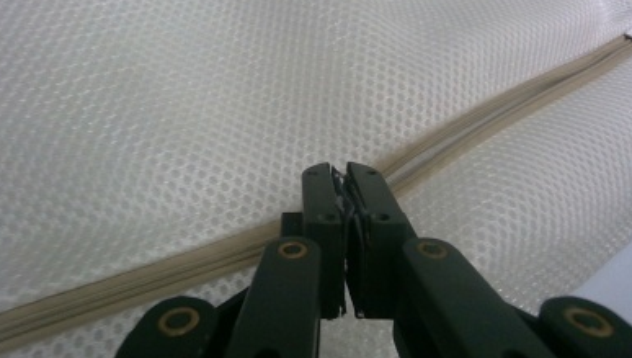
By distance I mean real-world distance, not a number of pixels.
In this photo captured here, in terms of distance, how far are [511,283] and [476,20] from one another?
13.3 centimetres

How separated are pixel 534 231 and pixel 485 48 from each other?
0.328 feet

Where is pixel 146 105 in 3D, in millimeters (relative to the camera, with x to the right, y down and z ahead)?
(-61, -26, 124)

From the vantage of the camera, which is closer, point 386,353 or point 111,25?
point 386,353

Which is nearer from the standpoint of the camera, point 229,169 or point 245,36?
point 229,169

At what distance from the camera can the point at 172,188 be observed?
9.5cm

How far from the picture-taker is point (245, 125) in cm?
12.0

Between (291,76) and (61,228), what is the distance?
95mm

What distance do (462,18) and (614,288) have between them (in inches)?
5.32

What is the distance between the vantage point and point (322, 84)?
0.468 feet

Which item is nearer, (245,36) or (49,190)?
(49,190)

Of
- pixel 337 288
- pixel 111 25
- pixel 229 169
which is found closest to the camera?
pixel 337 288

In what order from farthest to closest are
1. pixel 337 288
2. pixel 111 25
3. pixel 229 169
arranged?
1. pixel 111 25
2. pixel 229 169
3. pixel 337 288

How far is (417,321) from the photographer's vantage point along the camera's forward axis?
66 mm

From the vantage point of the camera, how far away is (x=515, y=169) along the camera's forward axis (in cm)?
11.7

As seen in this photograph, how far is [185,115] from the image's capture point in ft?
0.41

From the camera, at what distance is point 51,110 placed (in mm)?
105

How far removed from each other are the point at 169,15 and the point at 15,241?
98 millimetres

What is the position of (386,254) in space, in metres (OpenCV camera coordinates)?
(0.015, 0.016, 0.075)

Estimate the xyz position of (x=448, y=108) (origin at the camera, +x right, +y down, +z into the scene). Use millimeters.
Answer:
(51, -27, 138)

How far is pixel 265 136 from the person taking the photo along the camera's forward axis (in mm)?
116

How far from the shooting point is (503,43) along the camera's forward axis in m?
0.17

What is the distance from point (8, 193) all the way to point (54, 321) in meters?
0.04
